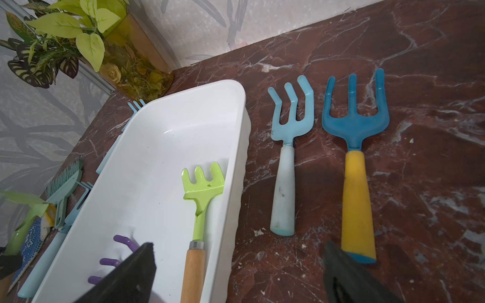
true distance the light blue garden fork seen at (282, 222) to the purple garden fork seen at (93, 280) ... 29.5 cm
